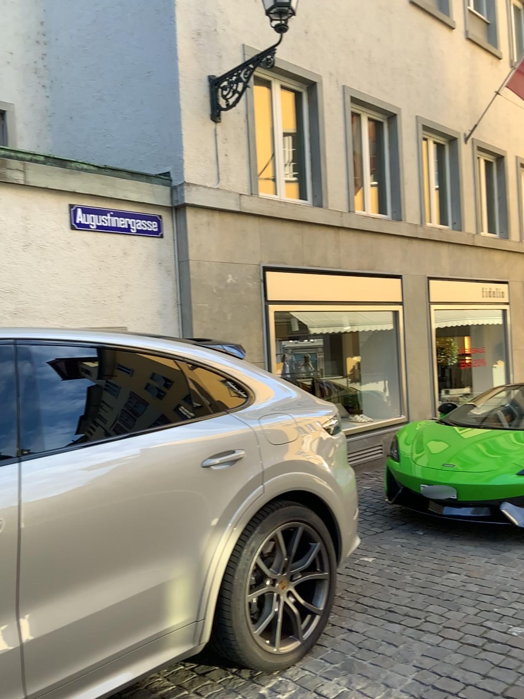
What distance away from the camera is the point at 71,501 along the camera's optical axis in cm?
202

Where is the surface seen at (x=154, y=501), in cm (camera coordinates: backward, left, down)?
(-226, 41, 58)

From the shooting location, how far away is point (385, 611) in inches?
127

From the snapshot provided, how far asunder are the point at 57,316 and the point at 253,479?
277 cm

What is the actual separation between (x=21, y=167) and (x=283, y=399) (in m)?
3.00

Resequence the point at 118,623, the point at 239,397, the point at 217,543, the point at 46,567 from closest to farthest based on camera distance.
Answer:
the point at 46,567, the point at 118,623, the point at 217,543, the point at 239,397

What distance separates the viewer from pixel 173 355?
2.72m

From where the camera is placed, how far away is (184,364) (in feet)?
9.07

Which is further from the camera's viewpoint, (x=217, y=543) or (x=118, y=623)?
(x=217, y=543)

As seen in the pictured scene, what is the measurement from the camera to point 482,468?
4516 millimetres

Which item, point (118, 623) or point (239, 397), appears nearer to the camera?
point (118, 623)

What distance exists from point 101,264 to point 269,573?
124 inches

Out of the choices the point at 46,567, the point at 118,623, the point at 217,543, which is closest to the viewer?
the point at 46,567

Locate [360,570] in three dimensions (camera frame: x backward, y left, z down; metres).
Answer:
(-3.86, -0.64, 1.44)

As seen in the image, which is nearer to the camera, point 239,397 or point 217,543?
point 217,543

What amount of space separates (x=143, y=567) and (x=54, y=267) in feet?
10.3

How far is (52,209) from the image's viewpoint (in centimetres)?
472

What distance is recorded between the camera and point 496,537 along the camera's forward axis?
449cm

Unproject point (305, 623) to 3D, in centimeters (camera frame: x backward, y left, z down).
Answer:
(-283, -21, 131)

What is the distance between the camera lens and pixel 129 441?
226 cm

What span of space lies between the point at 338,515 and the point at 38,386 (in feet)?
5.49

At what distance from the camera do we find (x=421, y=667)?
2.64 meters

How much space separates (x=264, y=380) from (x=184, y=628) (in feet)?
3.99
